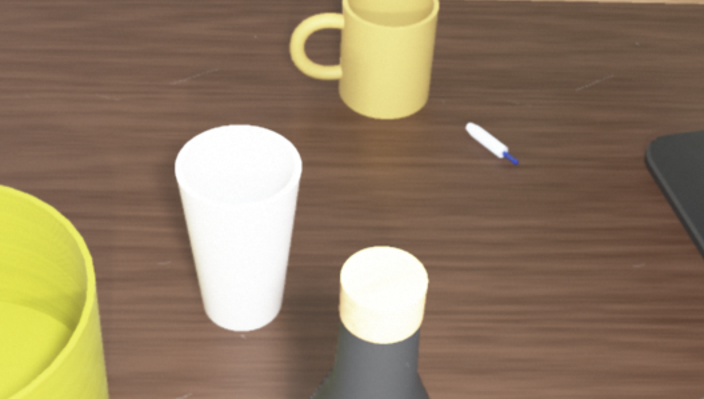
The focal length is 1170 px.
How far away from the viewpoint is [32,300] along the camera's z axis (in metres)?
0.680

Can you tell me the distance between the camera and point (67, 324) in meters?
0.675

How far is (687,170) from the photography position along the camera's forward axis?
793 millimetres

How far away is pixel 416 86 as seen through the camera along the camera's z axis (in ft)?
2.702

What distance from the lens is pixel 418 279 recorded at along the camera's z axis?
0.406 meters

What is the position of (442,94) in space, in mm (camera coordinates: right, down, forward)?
(66, -77, 858)

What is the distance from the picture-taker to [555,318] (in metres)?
0.703

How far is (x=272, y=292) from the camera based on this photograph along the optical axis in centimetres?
67.1

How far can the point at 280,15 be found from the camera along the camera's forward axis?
922 mm

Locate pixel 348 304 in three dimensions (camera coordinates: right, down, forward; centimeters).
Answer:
(-0.1, 3.6, 40.3)

